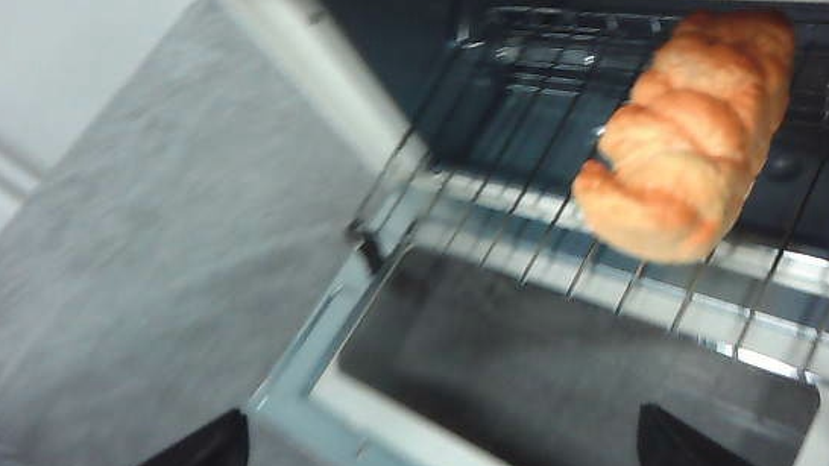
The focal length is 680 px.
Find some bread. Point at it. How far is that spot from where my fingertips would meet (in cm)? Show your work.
Where the fingertips would meet: at (447, 429), depth ≈ 12.3 cm
Bread: at (684, 146), depth ≈ 24.0 cm
Ahead = object depth - fingertip depth = 24.0 - 12.3 = 11.7 cm
Right of the fingertips ≈ 8.4 cm
Down from the fingertips ≈ -7.1 cm
Straight-line distance = √(ahead² + right² + down²) = √(11.7² + 8.4² + (-7.1)²) = 16.1 cm
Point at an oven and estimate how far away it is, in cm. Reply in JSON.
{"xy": [471, 372], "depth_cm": 37.7}
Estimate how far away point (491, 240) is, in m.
0.384
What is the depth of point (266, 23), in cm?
32.0
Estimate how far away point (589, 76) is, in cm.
40.2
